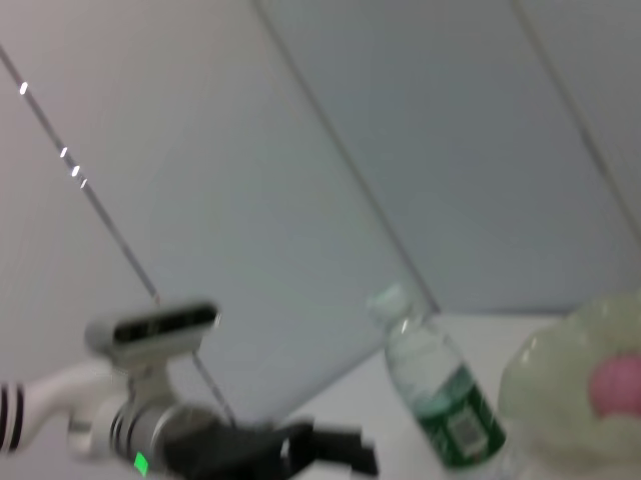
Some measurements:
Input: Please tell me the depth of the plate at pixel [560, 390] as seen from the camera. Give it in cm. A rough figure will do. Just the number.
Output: 51
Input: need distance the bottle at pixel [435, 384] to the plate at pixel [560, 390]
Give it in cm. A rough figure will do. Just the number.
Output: 13
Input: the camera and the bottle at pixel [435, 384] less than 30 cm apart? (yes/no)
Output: no
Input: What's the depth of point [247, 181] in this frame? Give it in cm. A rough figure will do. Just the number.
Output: 89
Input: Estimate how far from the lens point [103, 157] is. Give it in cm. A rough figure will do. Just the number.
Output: 83
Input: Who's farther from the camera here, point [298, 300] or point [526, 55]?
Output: point [298, 300]
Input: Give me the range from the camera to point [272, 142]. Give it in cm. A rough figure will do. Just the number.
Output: 90
